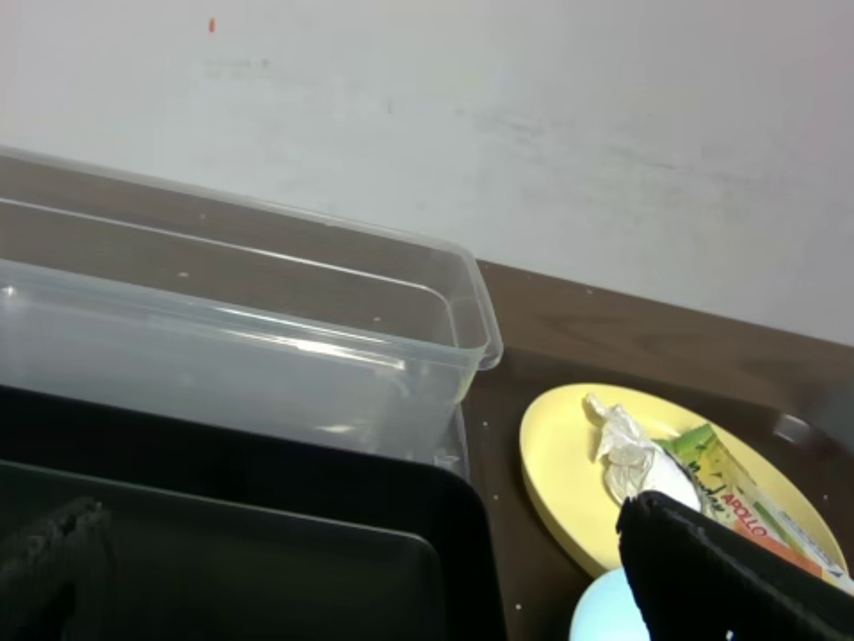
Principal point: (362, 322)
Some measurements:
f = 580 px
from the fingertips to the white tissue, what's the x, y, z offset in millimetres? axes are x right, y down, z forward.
(160, 52, 235)

